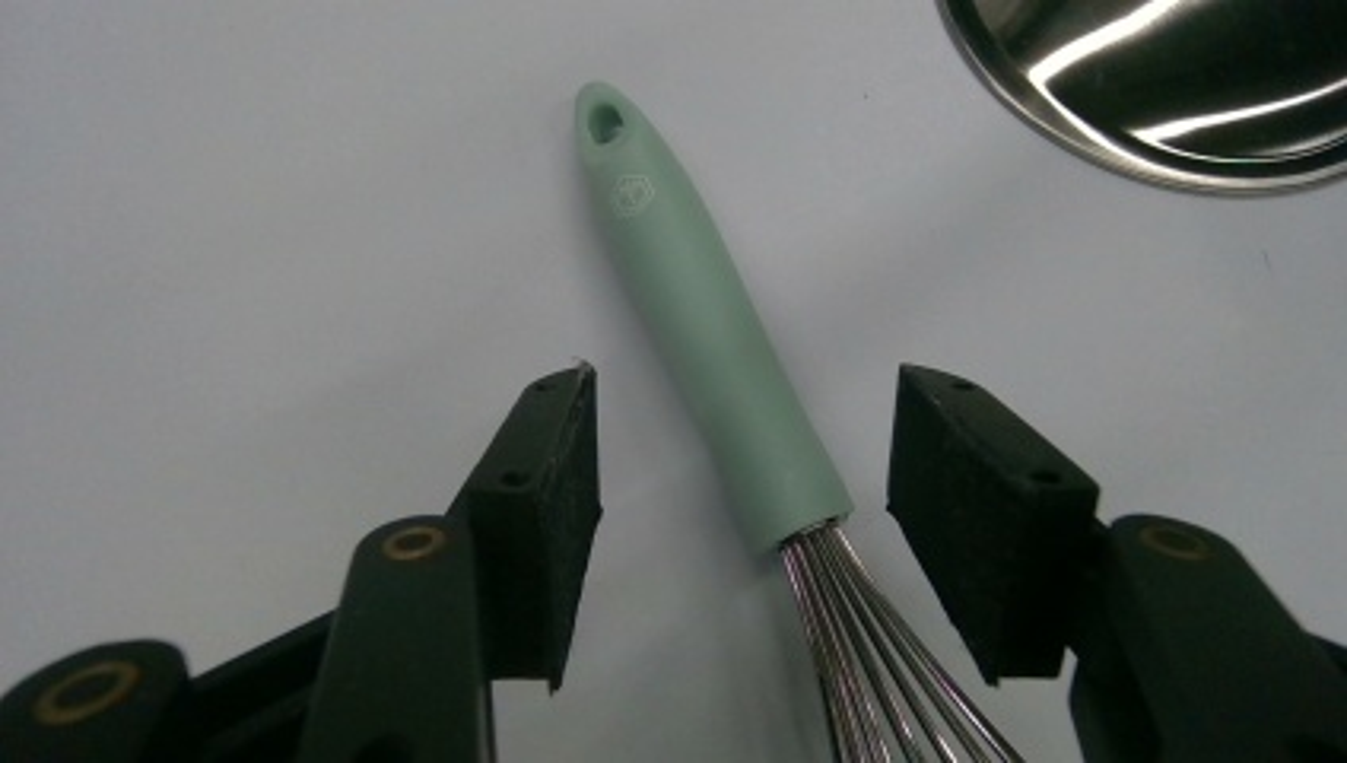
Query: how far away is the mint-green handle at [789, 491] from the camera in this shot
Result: 5.2 in
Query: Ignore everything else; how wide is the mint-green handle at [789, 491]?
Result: 0.9 in
